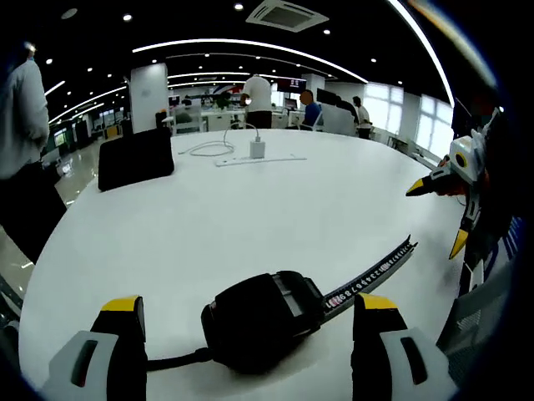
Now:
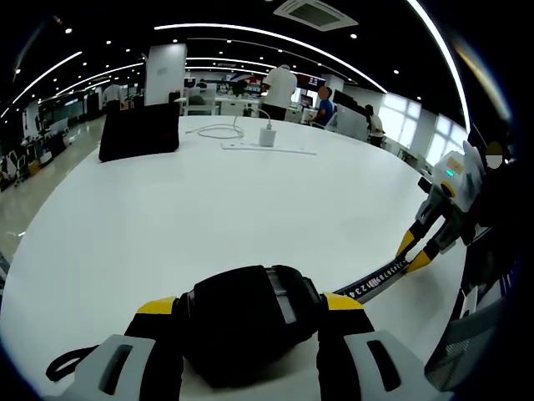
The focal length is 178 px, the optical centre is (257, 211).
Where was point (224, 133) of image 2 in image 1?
[216, 150]
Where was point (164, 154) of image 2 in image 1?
[161, 178]
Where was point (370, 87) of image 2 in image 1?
[351, 79]
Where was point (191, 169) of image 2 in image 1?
[189, 190]
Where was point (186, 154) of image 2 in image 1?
[182, 175]
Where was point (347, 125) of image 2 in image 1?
[333, 122]
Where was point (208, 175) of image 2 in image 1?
[206, 194]
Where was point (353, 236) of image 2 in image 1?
[350, 232]
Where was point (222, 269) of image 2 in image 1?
[235, 280]
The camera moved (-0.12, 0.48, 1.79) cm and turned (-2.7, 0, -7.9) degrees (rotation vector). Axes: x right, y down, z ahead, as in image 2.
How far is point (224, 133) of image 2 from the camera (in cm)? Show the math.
In image 1: (216, 150)
Lens distortion: too large to triangulate
Depth ~ 56.6 cm
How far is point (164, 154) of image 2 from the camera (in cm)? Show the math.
In image 1: (161, 178)
Lens distortion: too large to triangulate
Depth ~ 36.8 cm
